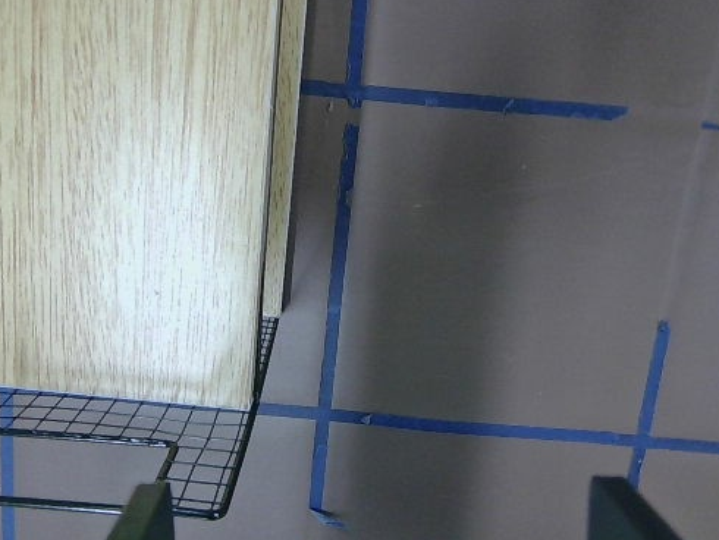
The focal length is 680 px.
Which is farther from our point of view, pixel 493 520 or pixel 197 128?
pixel 493 520

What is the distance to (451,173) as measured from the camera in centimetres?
47.7

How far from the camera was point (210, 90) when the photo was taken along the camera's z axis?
32.8cm

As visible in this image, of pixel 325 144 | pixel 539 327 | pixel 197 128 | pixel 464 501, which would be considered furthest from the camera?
pixel 464 501

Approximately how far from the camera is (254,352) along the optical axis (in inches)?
15.56

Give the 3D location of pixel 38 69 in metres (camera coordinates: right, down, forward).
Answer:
(-0.146, -0.091, 0.299)

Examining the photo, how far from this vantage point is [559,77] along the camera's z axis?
1.520ft

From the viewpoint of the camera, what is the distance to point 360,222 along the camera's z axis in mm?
483

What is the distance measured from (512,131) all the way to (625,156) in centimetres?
8.0

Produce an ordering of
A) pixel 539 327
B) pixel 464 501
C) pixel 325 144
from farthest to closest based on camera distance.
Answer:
pixel 464 501
pixel 539 327
pixel 325 144

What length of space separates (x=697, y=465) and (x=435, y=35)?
381mm

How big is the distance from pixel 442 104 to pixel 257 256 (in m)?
0.18

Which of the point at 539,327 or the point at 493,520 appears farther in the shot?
the point at 493,520

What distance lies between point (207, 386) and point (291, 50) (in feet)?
0.71

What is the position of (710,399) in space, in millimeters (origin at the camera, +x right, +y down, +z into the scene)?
(263, 97, 527)

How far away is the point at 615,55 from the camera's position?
1.512 feet

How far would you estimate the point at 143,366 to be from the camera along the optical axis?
1.184ft

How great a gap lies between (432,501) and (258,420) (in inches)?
5.91

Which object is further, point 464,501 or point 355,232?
point 464,501

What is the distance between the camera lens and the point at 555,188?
0.48 meters

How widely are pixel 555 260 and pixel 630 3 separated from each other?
0.18m

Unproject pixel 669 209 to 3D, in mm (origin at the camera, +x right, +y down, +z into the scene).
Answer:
(217, -43, 489)

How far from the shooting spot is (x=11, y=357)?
0.36 meters
